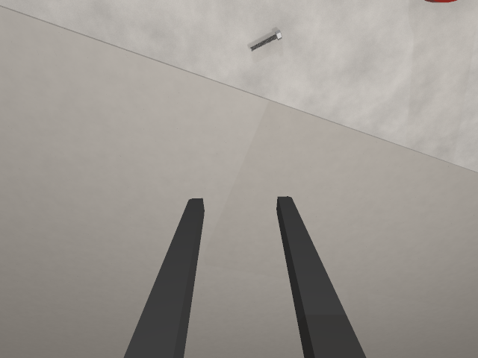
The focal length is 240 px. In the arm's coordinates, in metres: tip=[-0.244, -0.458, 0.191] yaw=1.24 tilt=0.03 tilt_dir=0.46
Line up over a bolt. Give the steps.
Bolt: pixel (268, 40)
Spot straight below the gripper: (233, 67)
Gap right in the image: about 0.045 m
Gap up in the image: about 0.030 m
Image right, in the arm's axes = (cos(yaw), sin(yaw)) = (cos(1.24), sin(1.24)) = (0.325, 0.946)
Image up, in the arm's axes = (-sin(yaw), cos(yaw)) = (-0.946, 0.325)
Move = gap right * image right + gap up * image up = 0.045 * (0.325, 0.946) + 0.030 * (-0.946, 0.325) = (-0.014, 0.052) m
Goal = tip + move = (-0.244, -0.458) + (-0.014, 0.052) = (-0.258, -0.406) m
Length of the move = sqrt((-0.014)^2 + 0.052^2) = 0.054 m
Lined up already (within 0.02 m)? 0.054 >= 0.02, so no
